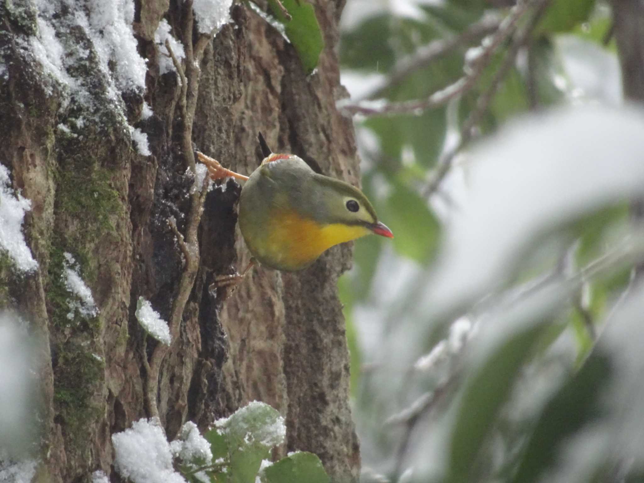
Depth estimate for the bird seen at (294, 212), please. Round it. 51 centimeters or so.
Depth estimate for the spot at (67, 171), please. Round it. 36 centimeters or so.
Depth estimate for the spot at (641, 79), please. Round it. 40 centimeters or so.
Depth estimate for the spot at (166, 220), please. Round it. 40 centimeters or so.
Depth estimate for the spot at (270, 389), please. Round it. 47 centimeters or so.
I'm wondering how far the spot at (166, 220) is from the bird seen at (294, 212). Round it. Best guess: 11 centimeters.
